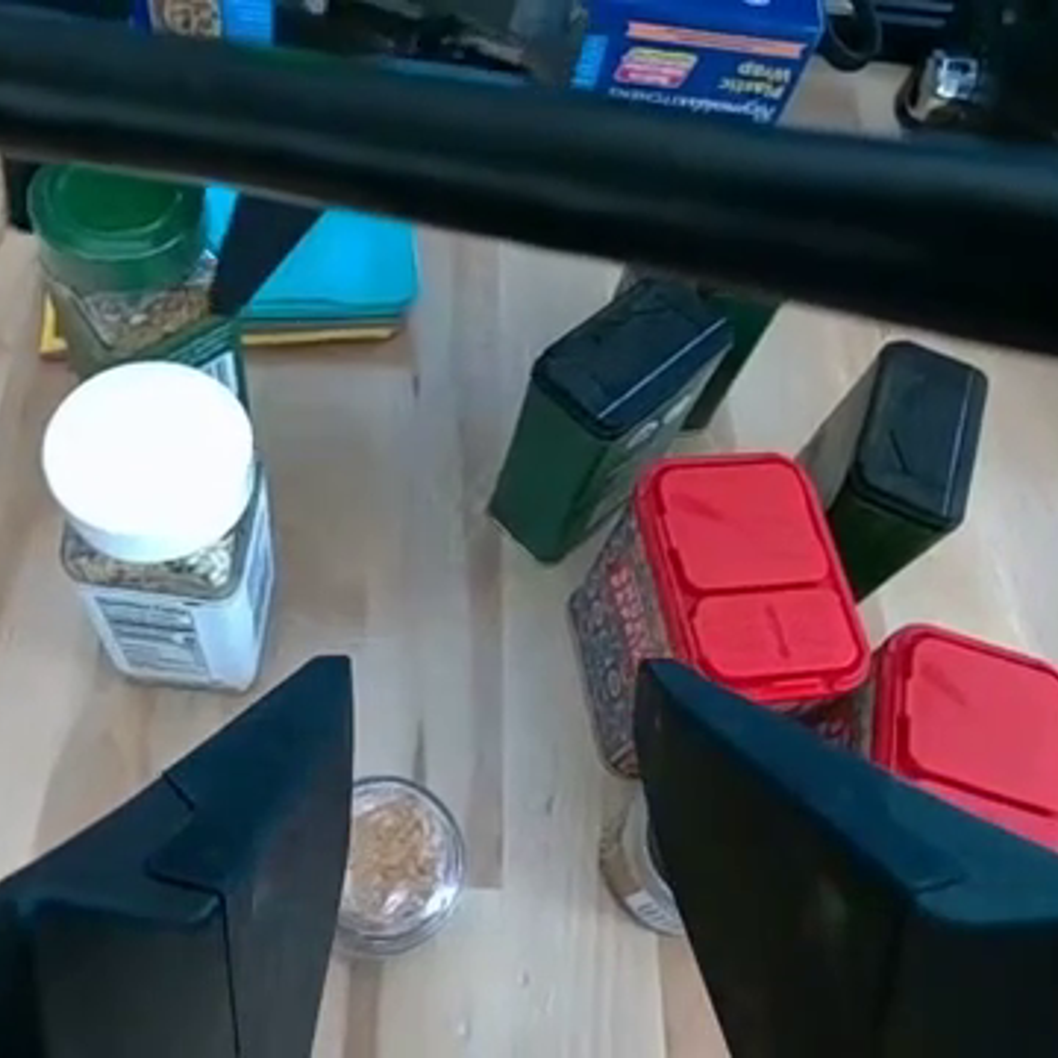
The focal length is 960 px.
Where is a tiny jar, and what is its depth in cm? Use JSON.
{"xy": [395, 862], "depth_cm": 21.7}
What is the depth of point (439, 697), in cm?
29.9
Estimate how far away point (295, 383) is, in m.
0.351
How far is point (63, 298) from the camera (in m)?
0.250
